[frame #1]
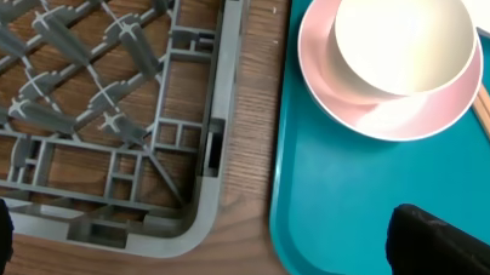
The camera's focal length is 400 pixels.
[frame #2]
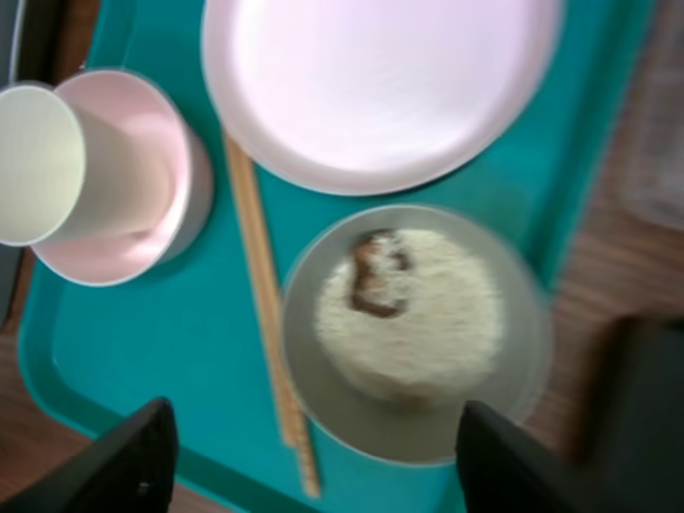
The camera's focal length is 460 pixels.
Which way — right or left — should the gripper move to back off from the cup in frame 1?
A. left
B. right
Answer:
A. left
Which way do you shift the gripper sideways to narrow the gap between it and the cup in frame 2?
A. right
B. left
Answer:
B. left
